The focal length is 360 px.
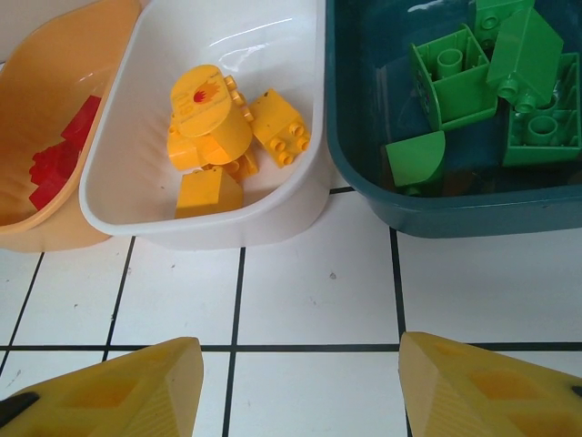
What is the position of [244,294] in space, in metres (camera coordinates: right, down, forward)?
(-0.030, 0.046, 0.231)

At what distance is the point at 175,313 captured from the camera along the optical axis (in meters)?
0.242

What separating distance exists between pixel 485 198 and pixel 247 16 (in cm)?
28.3

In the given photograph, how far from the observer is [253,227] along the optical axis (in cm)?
19.8

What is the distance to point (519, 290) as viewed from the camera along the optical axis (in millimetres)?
180

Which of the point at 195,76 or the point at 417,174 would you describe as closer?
the point at 417,174

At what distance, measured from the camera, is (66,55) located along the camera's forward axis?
1.246 ft

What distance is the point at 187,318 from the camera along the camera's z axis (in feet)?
0.780

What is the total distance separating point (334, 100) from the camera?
7.29 inches

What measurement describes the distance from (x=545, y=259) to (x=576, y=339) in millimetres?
39

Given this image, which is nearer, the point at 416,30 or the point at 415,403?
the point at 415,403

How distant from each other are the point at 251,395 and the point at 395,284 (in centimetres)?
10.3

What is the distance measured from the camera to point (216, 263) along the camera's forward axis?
248 millimetres

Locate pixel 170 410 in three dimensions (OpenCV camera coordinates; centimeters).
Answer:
(-2.4, 3.8, 7.2)

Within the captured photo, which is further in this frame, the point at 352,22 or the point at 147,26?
the point at 147,26

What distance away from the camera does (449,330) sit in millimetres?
183

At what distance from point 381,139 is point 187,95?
0.130m

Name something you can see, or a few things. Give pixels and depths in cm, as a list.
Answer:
- white bin (274, 55): 31.7 cm
